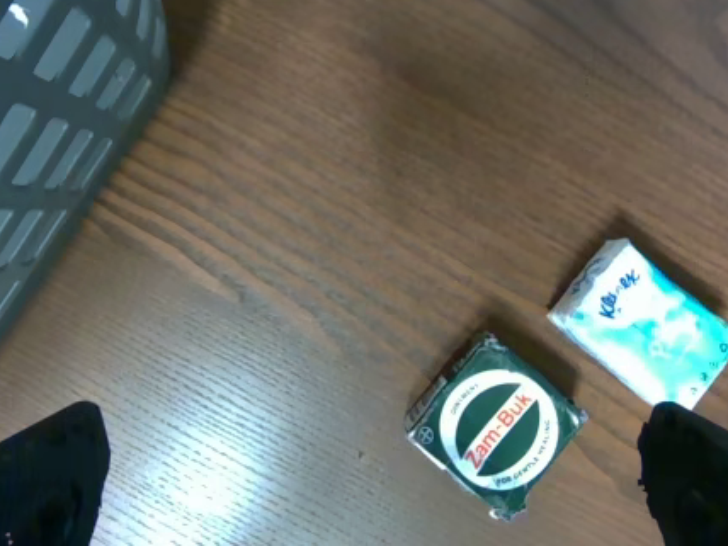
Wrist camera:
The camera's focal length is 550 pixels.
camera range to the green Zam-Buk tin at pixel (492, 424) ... 0.26 metres
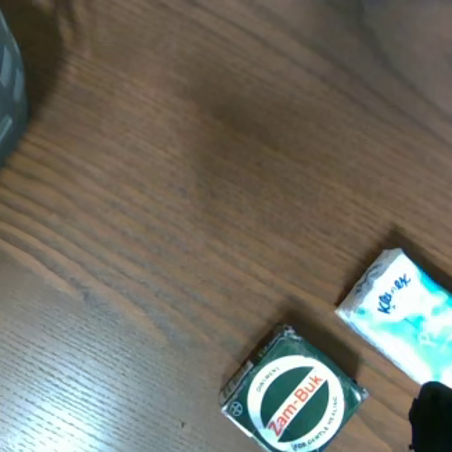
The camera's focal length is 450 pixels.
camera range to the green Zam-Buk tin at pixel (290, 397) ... 0.26 metres
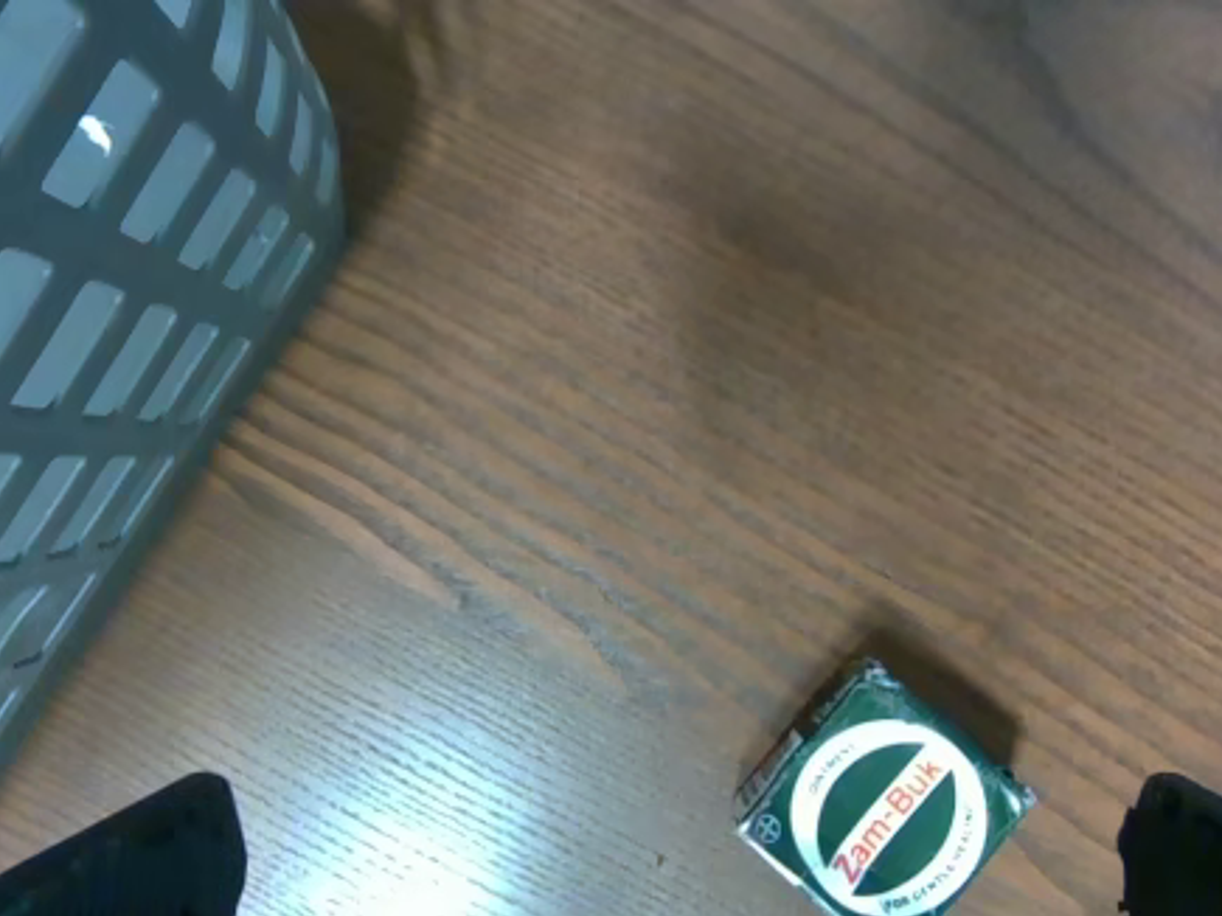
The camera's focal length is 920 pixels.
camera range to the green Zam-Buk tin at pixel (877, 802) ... 0.26 metres
